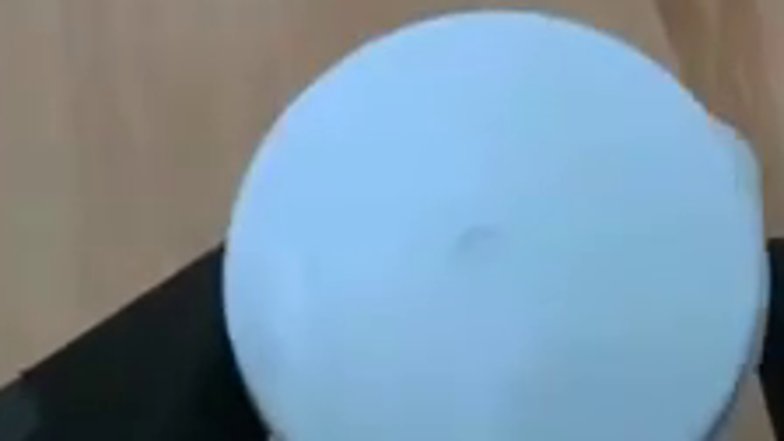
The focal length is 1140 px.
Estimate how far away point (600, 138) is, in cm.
8.4
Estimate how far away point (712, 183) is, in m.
0.083
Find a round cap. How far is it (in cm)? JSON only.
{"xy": [495, 274], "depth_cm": 8.0}
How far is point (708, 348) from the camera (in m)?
0.079
